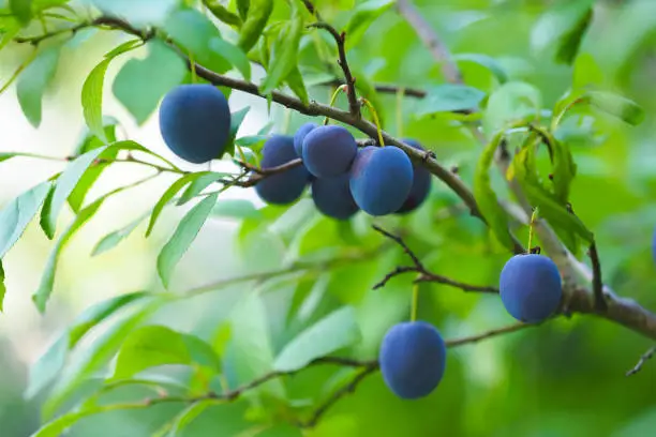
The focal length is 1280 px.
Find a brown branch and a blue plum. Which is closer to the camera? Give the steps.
Brown branch: at (423, 270), depth: about 56.3 cm
Blue plum: at (195, 122), depth: about 49.8 cm
Depths: 49.8 < 56.3
Closer: blue plum
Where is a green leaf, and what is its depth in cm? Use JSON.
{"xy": [61, 245], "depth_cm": 52.0}
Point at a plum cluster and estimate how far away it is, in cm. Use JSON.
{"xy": [344, 172], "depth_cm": 52.6}
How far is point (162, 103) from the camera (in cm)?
51.5
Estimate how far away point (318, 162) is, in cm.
49.6
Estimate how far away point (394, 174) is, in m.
0.492
